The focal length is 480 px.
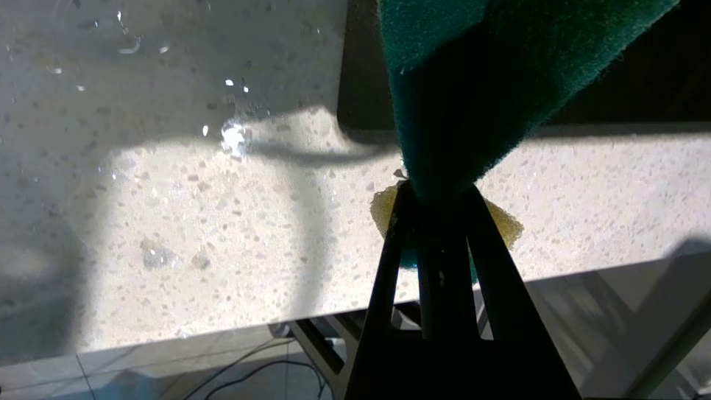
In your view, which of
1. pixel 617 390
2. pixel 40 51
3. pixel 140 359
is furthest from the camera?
pixel 140 359

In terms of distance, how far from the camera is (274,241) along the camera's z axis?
20.8 cm

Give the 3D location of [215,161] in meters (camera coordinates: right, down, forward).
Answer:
(-0.050, -0.014, 0.177)

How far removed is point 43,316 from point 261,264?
8.7 cm

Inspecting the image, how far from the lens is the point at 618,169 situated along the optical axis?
239 millimetres

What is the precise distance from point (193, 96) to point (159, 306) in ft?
0.331

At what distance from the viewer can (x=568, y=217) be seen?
25.3 centimetres

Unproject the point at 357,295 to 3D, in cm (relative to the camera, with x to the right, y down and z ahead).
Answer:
(0.1, 4.9, 24.5)

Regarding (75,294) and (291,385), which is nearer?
(75,294)

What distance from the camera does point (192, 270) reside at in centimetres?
20.6

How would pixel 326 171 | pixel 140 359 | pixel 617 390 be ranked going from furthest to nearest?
1. pixel 140 359
2. pixel 617 390
3. pixel 326 171

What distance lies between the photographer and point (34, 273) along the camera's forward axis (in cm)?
18.7

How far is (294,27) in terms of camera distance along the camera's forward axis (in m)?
0.156

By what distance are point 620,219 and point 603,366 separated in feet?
1.812

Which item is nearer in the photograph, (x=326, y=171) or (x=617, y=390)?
(x=326, y=171)

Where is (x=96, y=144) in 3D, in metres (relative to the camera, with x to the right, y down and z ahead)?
(-0.084, -0.018, 0.162)

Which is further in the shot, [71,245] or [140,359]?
[140,359]

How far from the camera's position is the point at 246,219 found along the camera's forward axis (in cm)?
19.7

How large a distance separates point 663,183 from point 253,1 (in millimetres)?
240

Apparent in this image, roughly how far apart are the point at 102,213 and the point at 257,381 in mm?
1588

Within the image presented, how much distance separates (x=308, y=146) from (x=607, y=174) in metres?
0.158

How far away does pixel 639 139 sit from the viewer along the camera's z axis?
0.757ft

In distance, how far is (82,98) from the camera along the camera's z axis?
15.2 cm
